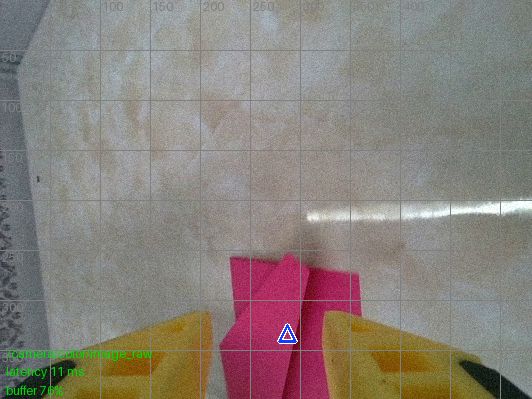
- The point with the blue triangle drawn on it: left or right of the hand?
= right
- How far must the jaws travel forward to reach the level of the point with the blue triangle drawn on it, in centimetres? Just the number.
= 6.6
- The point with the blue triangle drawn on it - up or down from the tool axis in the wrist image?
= down
